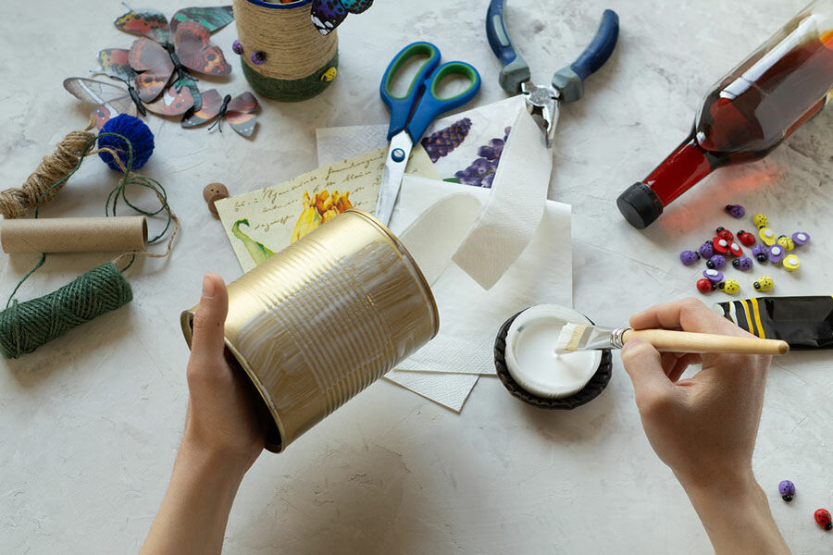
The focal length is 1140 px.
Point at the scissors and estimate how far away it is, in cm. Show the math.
Location: (416, 114)
Endpoints: (377, 217), (438, 49)
Apparent span = √((438 − 377)² + (217 − 49)²) = 179 px
True span ≈ 13.7 cm
Distance from the camera = focal length × true span / apparent span = 1140 × 13.7 / 179 = 87.3 cm
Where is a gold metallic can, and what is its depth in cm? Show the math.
Location: (326, 319)
Endpoints: (255, 386), (404, 247)
Apparent span = √((404 − 255)² + (386 − 247)²) = 204 px
True span ≈ 12.1 cm
Distance from the camera = focal length × true span / apparent span = 1140 × 12.1 / 204 = 67.6 cm
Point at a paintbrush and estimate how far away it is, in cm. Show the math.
Location: (663, 340)
Endpoints: (559, 337), (789, 346)
Apparent span = √((789 − 559)² + (346 − 337)²) = 230 px
True span ≈ 13.3 cm
Distance from the camera = focal length × true span / apparent span = 1140 × 13.3 / 230 = 65.9 cm
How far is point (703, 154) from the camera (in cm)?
82.9
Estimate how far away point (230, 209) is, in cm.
83.4
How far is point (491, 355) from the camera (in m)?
0.791
